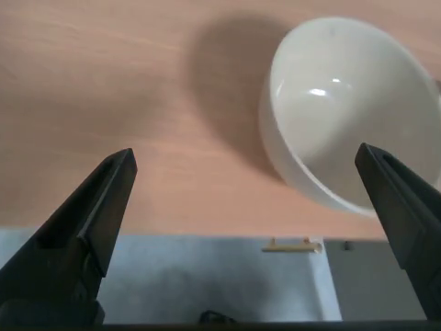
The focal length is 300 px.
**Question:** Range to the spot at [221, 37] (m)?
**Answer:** It's 0.231 meters away.

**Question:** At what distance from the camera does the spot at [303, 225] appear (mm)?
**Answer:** 208 millimeters.

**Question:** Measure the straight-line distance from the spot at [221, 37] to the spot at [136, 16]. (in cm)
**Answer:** 6.4 centimeters

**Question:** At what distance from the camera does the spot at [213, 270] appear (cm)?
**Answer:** Around 96.9 centimeters.

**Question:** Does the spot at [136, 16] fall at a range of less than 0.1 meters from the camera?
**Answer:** No

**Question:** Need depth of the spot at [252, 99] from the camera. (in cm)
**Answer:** Depth: 22.2 centimeters.

